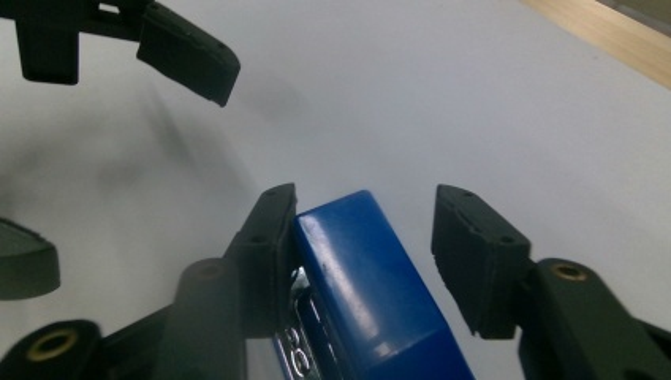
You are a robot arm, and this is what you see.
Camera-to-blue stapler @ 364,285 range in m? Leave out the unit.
0.082
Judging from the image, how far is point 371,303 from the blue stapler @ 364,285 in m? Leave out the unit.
0.004
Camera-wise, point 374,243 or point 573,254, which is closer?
point 374,243
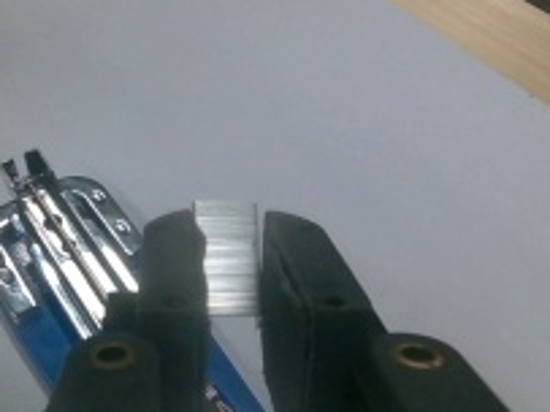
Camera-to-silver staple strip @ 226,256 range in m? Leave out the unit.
0.093
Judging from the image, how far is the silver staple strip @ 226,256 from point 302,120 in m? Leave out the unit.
0.194
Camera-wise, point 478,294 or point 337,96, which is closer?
point 478,294
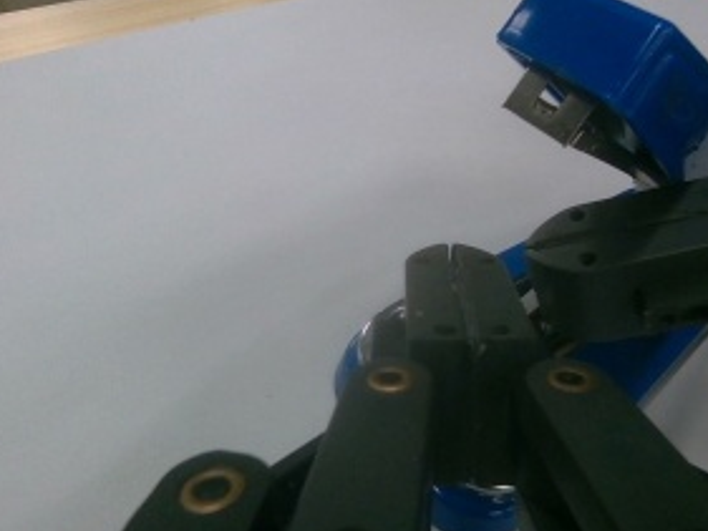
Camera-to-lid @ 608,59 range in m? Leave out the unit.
0.088
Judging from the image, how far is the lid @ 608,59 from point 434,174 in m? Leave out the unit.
0.116
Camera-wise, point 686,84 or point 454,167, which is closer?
point 686,84
